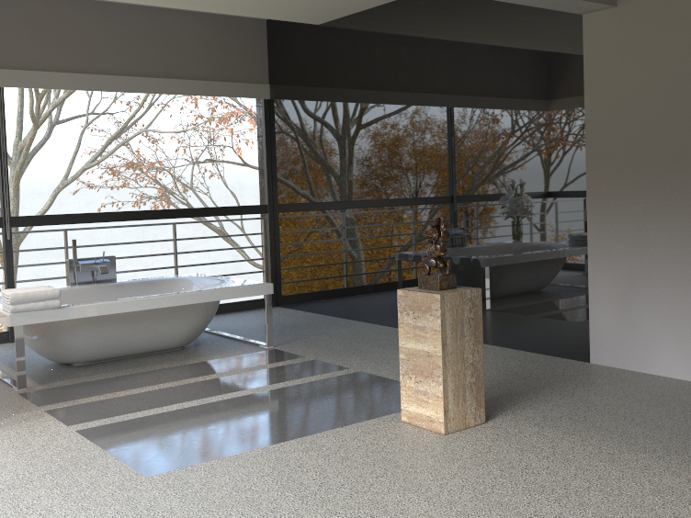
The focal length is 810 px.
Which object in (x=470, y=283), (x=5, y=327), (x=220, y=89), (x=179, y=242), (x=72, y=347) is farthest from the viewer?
(x=5, y=327)

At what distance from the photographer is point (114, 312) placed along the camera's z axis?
5673 mm

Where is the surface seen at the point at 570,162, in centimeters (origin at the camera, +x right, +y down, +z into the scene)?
(152, -65, 543)

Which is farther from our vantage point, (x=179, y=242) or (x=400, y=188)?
(x=179, y=242)

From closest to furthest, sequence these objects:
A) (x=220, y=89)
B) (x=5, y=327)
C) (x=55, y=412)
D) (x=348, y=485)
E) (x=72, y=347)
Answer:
(x=348, y=485) < (x=55, y=412) < (x=72, y=347) < (x=220, y=89) < (x=5, y=327)

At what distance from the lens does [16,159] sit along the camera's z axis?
19037 millimetres

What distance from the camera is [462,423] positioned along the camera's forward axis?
13.4ft

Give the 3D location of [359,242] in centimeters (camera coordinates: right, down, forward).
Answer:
(13, -16, 741)

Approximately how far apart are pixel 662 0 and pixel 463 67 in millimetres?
1709

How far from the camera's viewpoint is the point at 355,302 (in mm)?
7540

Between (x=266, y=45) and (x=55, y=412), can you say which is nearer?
(x=55, y=412)

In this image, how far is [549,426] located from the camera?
13.4 ft

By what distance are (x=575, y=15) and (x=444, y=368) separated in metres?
2.71

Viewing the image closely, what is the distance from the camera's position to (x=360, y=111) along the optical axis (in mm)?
7238

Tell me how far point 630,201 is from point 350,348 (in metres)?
2.37

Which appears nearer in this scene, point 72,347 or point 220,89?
point 72,347

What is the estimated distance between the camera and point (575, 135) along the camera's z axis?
5371mm

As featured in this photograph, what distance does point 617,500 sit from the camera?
313 centimetres

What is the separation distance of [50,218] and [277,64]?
8.88ft

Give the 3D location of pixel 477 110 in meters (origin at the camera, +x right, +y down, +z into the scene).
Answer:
(1.00, -1.12, 6.08)

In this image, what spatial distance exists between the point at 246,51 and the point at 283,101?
2.10ft

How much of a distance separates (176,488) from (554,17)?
387 cm

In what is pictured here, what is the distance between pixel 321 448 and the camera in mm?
3909
